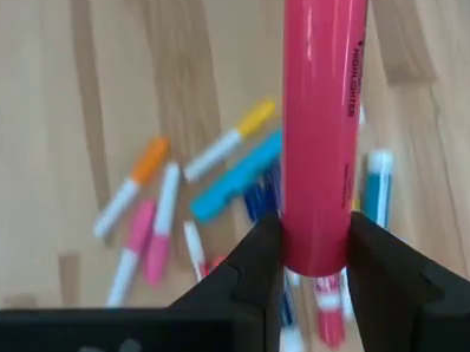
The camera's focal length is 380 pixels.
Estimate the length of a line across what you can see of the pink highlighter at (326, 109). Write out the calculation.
True size: about 1.7 cm
Endpoints: (283, 109), (359, 110)
Apparent size = sqrt((359 - 283)^2 + (110 - 109)^2) = 76 px
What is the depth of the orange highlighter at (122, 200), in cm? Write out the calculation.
True size: about 8.8 cm
Endpoints: (97, 237), (166, 138)
Apparent size = sqrt((166 - 97)^2 + (237 - 138)^2) = 121 px
Distance from the camera = focal length * true size / apparent size = 380 * 8.8 / 121 = 27.6 cm
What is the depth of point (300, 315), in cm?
27.7
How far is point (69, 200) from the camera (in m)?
0.286
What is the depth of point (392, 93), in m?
0.294
